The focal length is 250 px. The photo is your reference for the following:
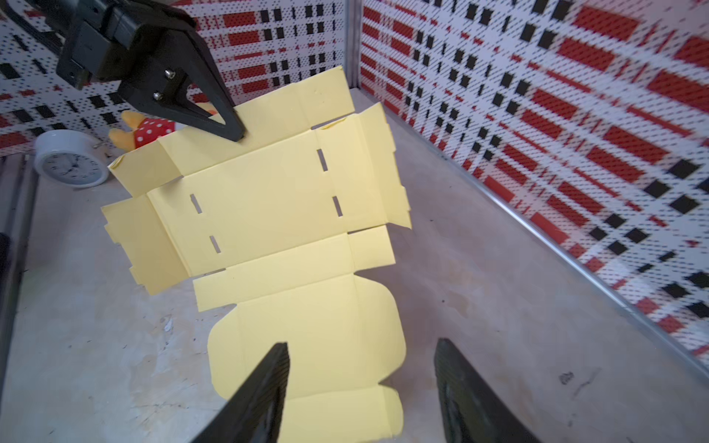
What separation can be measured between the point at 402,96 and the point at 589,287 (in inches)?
21.65

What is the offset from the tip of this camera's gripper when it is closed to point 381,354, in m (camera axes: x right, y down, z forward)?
(0.023, 0.072, 0.144)

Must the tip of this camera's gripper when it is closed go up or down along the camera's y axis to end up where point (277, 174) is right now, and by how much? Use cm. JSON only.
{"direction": "up", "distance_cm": 9.0}

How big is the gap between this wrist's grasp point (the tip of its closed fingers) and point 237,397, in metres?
0.044

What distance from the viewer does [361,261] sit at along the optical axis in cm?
25.2

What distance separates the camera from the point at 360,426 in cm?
23.3

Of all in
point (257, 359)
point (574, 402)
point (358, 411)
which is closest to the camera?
point (358, 411)

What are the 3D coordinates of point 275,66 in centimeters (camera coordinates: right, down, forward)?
(-21.5, -37.3, 65.3)

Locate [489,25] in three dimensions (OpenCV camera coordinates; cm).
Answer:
(22.8, -30.9, 42.7)

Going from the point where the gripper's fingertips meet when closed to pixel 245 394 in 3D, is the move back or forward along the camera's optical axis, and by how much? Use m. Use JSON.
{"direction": "back", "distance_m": 0.026}

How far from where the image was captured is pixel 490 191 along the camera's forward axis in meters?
0.547

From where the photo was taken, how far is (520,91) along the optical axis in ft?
1.410

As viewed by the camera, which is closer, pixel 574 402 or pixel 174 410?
pixel 174 410

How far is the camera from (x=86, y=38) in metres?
0.157

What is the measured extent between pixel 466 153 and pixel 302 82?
46.7 centimetres

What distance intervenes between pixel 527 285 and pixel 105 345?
58.0 cm

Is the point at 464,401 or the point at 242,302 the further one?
the point at 242,302

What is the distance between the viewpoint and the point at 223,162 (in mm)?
243

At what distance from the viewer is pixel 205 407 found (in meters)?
0.271

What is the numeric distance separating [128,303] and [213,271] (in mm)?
164

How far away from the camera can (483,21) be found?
1.415 feet

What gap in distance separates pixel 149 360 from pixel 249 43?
623mm

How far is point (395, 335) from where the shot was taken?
23.9 centimetres

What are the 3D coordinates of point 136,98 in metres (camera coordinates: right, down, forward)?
(-0.177, -0.089, 0.197)

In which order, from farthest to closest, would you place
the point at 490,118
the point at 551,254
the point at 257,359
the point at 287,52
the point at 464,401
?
the point at 287,52 > the point at 490,118 > the point at 551,254 > the point at 257,359 > the point at 464,401

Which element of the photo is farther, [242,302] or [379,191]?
[242,302]

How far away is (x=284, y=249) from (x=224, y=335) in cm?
11.3
